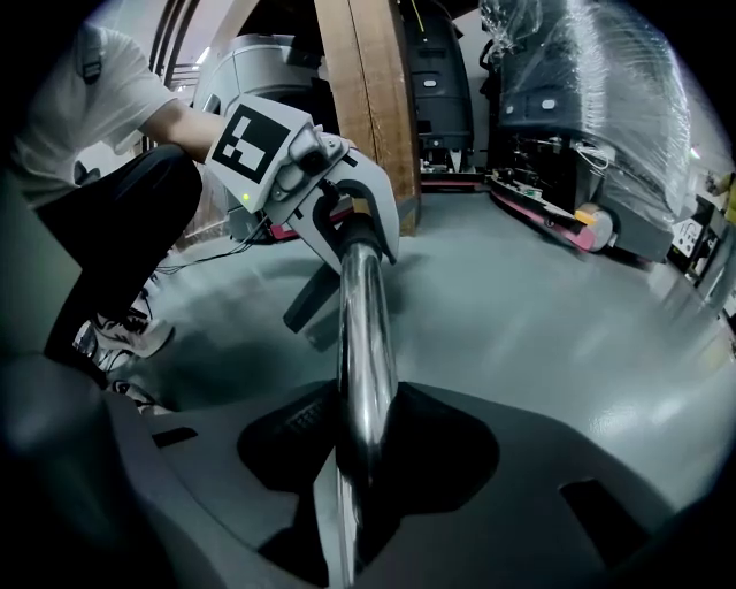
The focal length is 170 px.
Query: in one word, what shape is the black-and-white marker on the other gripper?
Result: square
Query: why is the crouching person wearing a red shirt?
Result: the shirt isn't red, it's white.
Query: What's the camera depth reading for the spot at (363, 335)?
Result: ~99 mm.
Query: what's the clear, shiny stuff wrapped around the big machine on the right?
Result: plastic wrap
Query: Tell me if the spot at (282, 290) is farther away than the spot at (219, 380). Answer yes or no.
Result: Yes.
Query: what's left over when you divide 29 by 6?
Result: the remainder is 5, since 6 times 4 is 24.
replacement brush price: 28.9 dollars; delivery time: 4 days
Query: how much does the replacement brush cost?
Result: the replacement brush costs 28.9 dollars.
